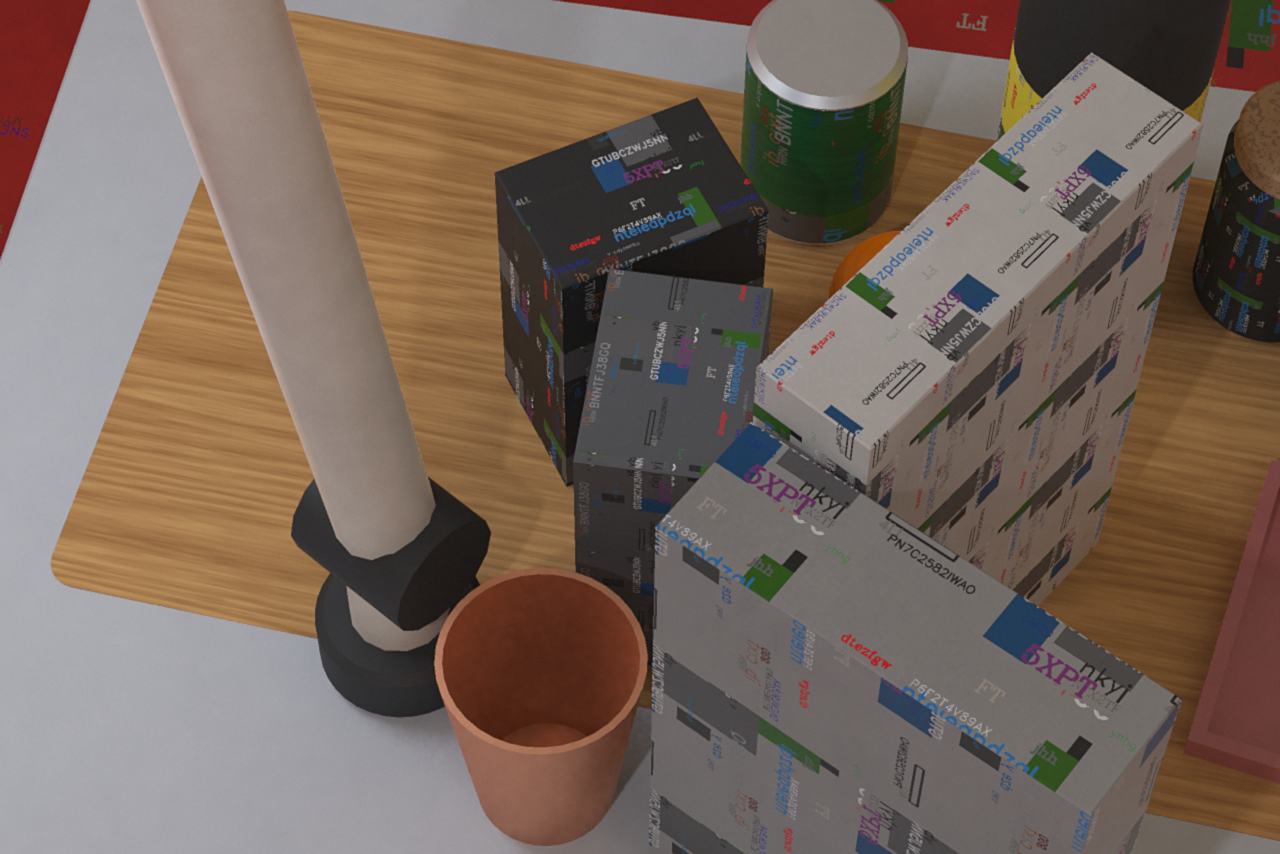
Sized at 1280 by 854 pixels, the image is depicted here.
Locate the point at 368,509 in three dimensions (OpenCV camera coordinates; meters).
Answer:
(-0.107, 0.032, 1.213)

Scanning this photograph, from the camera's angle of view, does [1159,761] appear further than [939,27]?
No

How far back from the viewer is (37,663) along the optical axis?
4.448 feet

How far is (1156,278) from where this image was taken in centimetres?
121.4

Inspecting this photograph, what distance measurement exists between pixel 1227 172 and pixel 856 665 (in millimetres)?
435

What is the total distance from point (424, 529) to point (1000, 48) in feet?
4.27

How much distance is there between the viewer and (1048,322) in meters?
1.14

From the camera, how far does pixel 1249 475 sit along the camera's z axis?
1.41m

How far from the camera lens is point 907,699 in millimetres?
1040

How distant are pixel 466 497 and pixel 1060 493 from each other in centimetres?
27.9

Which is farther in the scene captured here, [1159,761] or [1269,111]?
[1269,111]

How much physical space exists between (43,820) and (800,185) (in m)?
0.45

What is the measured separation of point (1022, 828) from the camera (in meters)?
1.05

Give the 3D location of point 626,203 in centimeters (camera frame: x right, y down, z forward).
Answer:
(-0.6, -9.4, 130.2)

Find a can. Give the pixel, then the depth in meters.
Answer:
(823, 115), 1.398 meters

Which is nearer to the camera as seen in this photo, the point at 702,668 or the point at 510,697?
the point at 702,668

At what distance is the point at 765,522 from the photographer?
1.07 metres

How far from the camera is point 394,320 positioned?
1.46 metres
